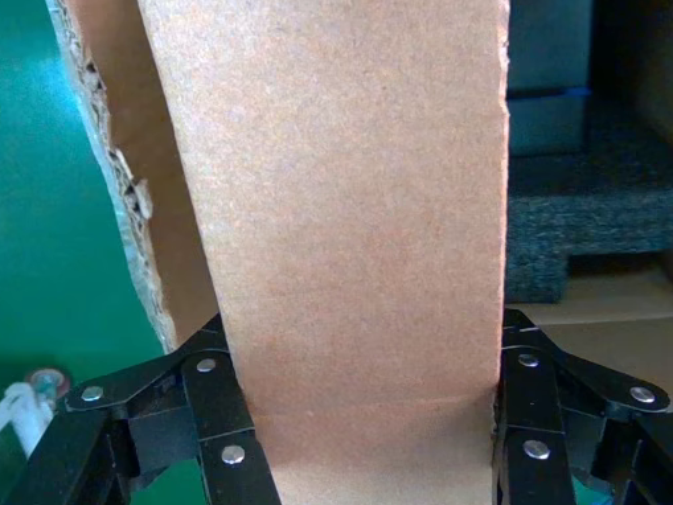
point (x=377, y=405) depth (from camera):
119 millimetres.
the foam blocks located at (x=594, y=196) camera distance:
352 millimetres.
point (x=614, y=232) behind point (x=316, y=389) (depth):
240 millimetres.
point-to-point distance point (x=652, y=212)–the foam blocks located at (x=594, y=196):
36 millimetres.
